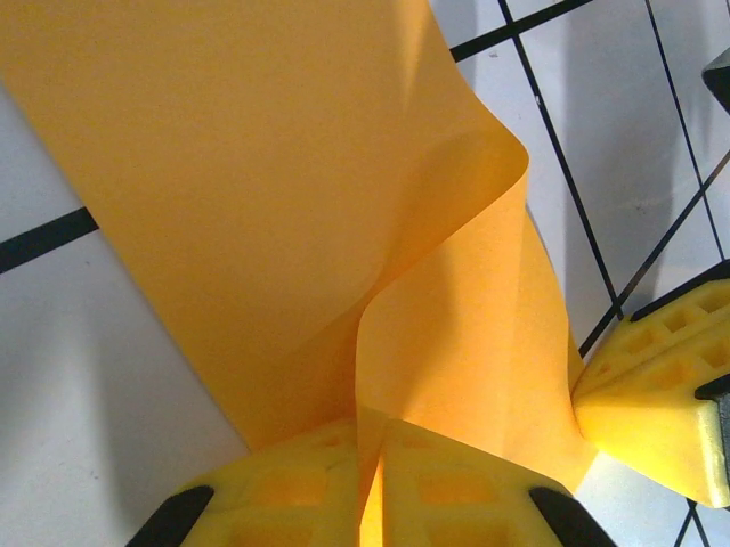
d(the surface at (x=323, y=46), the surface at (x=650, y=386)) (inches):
5
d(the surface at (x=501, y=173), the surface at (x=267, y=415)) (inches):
4
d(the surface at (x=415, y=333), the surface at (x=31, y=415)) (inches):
3
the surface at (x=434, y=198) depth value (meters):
0.11
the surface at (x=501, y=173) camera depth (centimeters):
13
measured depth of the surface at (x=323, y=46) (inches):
4
